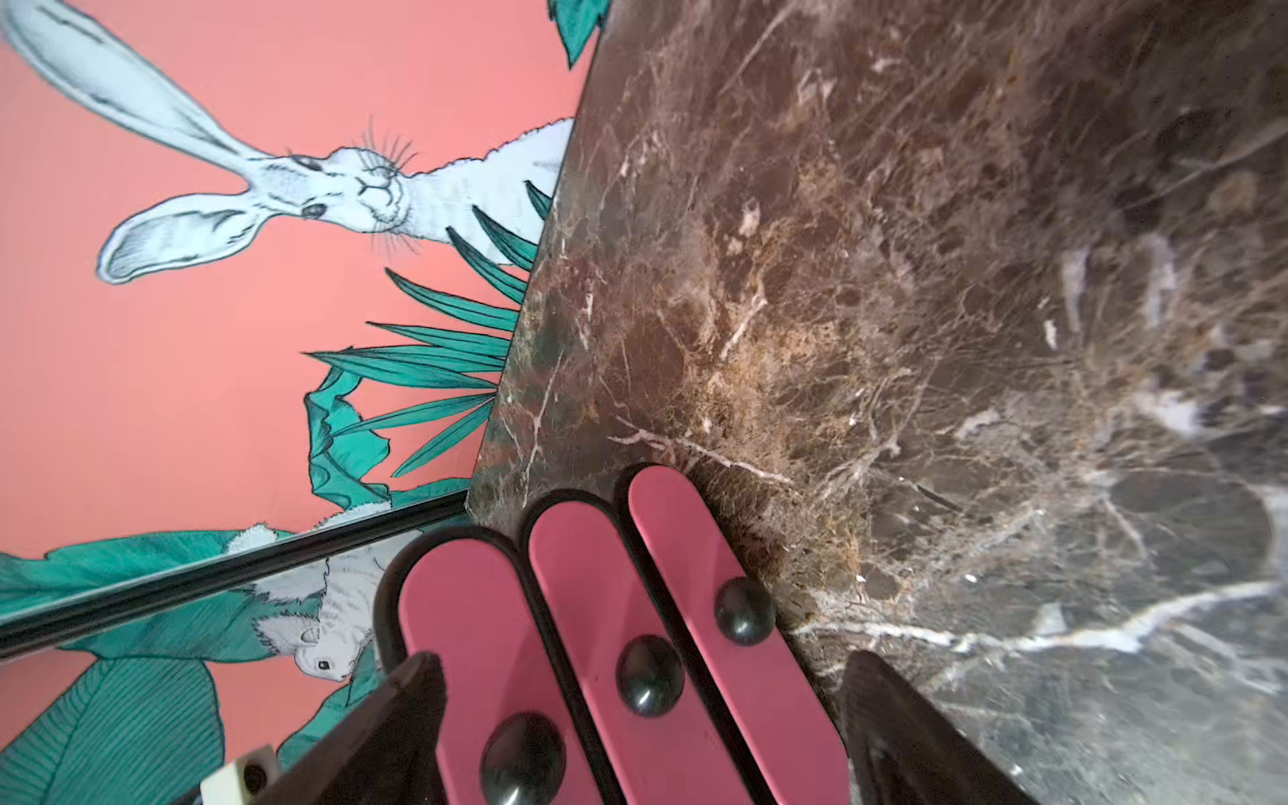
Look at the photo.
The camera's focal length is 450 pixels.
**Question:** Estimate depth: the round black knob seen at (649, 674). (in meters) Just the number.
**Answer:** 0.189

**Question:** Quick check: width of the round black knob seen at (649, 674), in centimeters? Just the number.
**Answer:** 2.9

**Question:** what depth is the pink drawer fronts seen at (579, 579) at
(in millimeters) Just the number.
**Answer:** 224

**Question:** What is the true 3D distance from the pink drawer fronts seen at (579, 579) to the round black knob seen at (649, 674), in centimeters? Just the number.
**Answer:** 5.5

